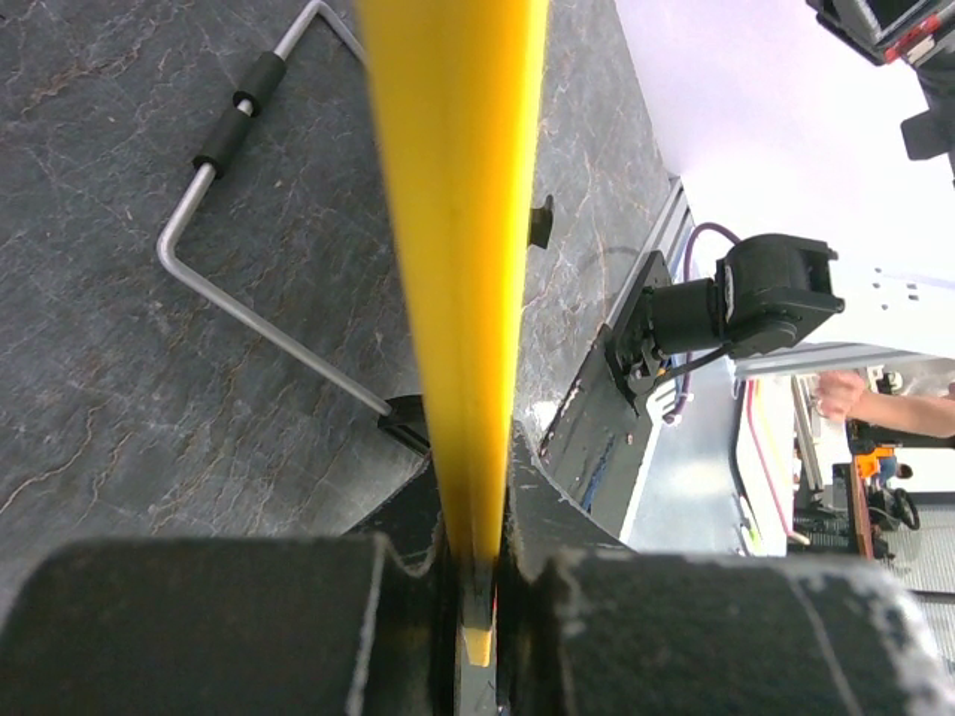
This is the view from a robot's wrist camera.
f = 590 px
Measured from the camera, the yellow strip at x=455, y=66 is 3.8 cm away.
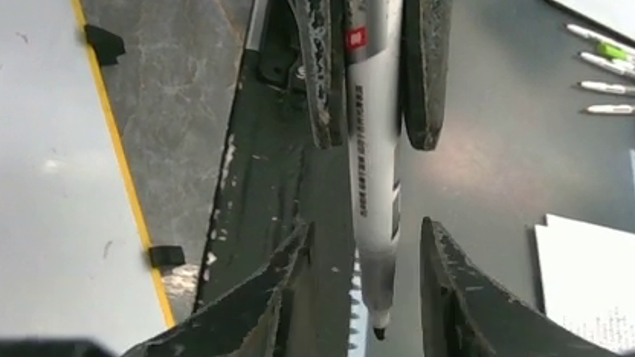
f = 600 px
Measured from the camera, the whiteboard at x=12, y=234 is 29.3 cm away.
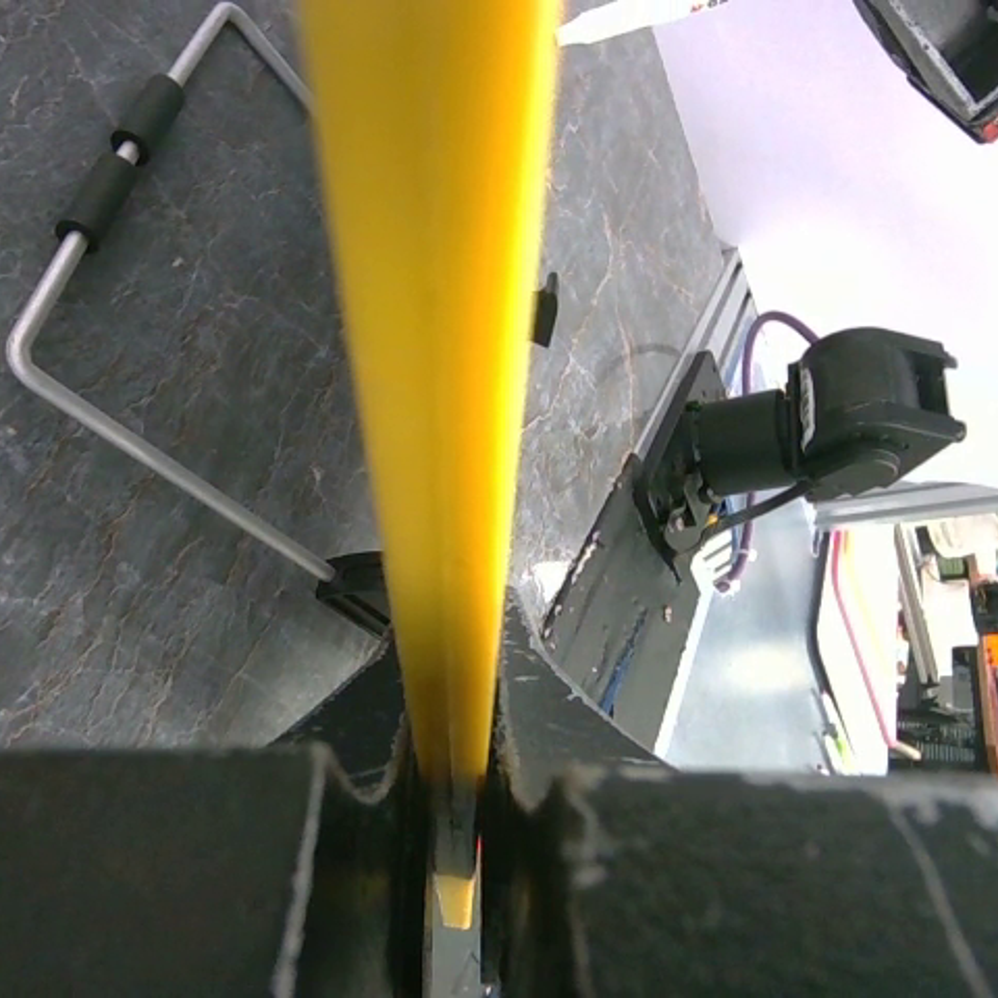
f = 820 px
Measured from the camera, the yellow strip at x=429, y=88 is 3.4 cm away.
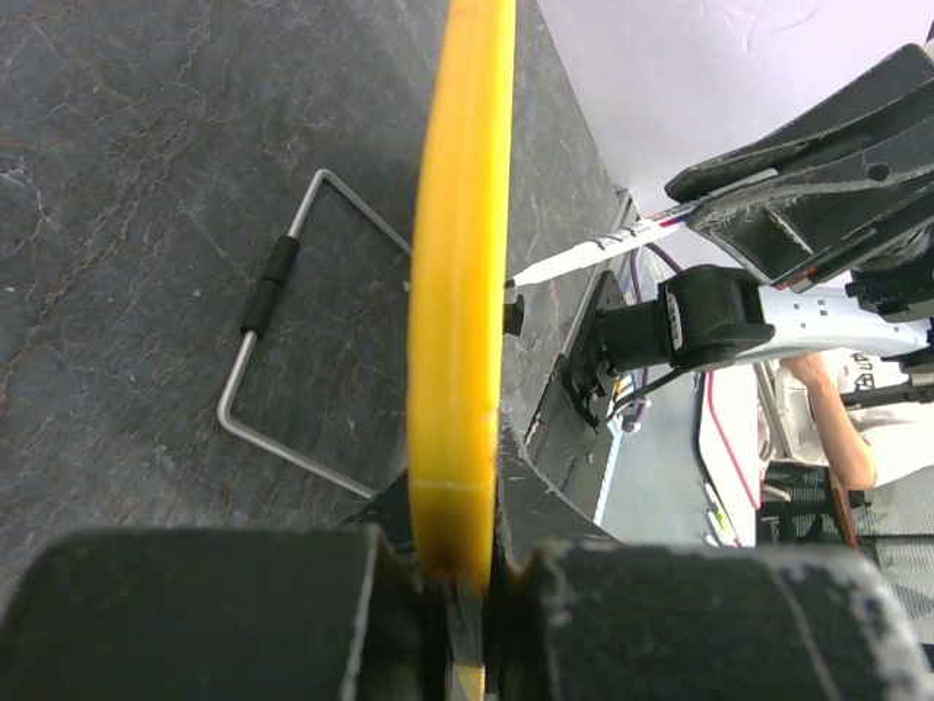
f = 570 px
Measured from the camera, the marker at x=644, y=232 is 24.2 cm away.
